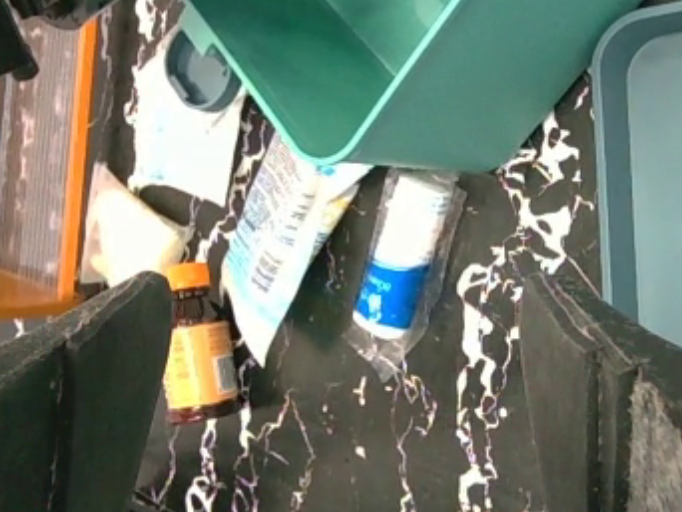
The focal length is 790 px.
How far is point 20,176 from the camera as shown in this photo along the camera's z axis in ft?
2.30

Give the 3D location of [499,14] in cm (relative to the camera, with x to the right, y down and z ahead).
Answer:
(5.7, -8.7, 27.4)

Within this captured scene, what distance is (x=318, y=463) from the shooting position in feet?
1.56

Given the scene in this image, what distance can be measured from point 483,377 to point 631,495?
31.2 cm

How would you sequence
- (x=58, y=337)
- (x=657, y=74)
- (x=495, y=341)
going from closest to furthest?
(x=58, y=337)
(x=657, y=74)
(x=495, y=341)

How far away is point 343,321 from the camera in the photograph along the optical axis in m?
0.46

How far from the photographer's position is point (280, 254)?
0.44 metres

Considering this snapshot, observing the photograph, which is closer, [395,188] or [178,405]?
[395,188]

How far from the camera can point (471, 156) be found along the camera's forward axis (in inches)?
13.72

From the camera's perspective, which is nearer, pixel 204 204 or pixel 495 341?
pixel 495 341

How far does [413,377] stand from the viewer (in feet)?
1.40

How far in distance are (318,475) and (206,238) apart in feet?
0.57

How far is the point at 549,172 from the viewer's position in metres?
0.37

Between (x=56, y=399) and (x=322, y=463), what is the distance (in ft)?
1.28

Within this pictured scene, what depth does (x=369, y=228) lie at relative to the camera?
444 mm

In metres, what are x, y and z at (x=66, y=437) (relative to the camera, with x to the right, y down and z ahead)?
(-0.034, 0.022, 0.101)

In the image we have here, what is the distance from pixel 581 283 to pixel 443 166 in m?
0.09

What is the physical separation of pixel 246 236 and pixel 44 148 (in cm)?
29.1

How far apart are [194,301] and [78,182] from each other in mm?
177

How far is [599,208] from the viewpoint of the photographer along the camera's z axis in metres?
0.33

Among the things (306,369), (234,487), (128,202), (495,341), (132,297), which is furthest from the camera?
(128,202)

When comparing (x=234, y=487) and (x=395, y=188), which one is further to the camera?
(x=234, y=487)

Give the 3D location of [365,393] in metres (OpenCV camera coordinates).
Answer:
(0.014, 0.077, 0.448)
